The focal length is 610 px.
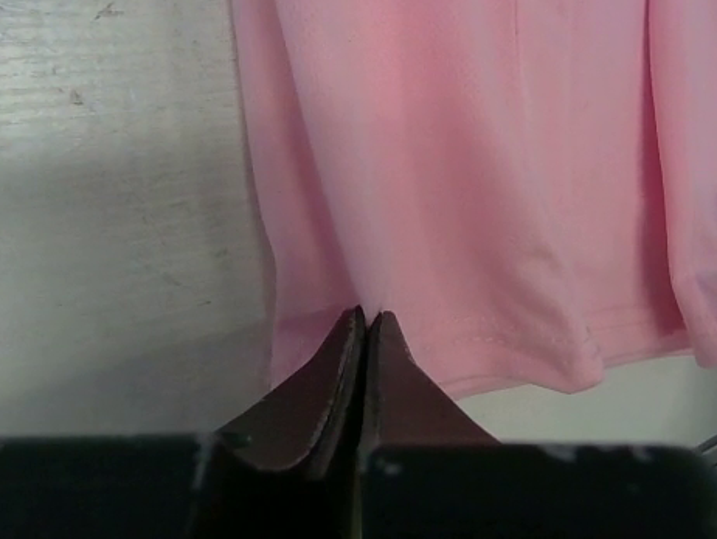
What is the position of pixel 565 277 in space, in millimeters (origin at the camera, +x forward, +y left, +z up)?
(172, -59, -2)

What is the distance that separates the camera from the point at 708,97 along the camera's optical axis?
0.736 feet

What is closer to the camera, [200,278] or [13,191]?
[13,191]

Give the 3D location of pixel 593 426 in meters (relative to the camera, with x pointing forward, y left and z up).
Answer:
(0.232, -0.091, -0.061)

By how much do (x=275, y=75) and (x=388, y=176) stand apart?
4.0 centimetres

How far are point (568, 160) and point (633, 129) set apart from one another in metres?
0.04

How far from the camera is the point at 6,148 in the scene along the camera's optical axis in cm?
12.8

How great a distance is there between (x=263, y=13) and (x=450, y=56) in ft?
0.17

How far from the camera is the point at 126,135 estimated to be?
0.14 metres

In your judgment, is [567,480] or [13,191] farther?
[13,191]

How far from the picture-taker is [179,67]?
0.463ft

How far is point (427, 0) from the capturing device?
16.1 centimetres

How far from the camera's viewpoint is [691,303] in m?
0.22

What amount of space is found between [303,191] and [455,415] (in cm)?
8.5

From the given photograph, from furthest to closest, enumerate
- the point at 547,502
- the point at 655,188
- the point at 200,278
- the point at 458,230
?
the point at 655,188, the point at 458,230, the point at 200,278, the point at 547,502

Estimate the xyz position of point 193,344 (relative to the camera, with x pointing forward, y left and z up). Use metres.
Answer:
(0.153, 0.041, -0.018)

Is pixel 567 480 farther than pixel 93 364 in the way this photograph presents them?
No

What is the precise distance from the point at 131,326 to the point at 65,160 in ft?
0.13

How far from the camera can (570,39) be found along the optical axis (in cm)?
19.3

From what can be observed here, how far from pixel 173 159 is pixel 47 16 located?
3.8cm

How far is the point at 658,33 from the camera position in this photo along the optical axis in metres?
0.21

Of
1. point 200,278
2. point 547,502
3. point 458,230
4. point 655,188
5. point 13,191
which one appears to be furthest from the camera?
point 655,188

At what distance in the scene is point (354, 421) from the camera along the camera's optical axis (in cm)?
9.1
